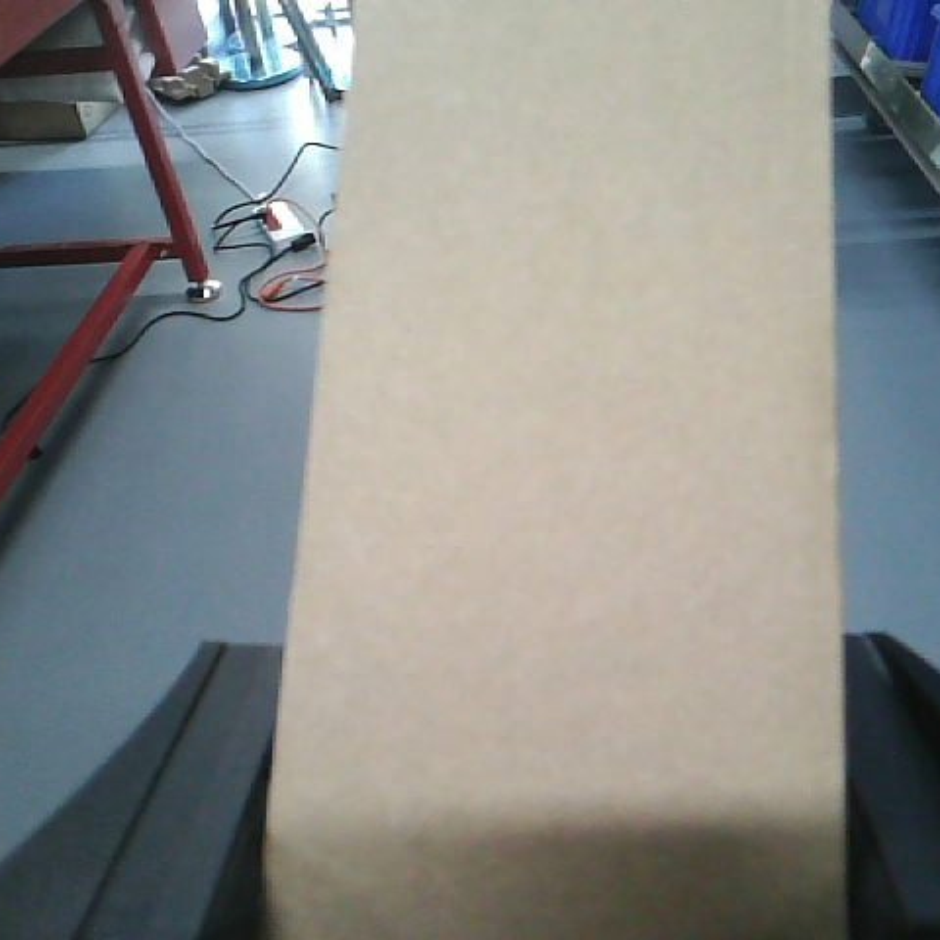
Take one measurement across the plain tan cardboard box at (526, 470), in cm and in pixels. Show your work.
Physical span ≈ 4.6 cm
Edge pixels: (308, 470), (835, 470)
Span in pixels = 835 - 308 = 527 px
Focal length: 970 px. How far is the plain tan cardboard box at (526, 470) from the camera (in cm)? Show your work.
Depth = focal length · physical span / span in pixels = 970 · 4.6 / 527 = 8.5 cm
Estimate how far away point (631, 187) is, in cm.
8.9
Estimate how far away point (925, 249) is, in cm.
211.2
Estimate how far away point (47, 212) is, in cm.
256.7
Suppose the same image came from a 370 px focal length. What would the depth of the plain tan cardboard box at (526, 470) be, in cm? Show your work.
Depth = focal length · physical span / span in pixels = 370 · 4.6 / 527 = 3.2 cm
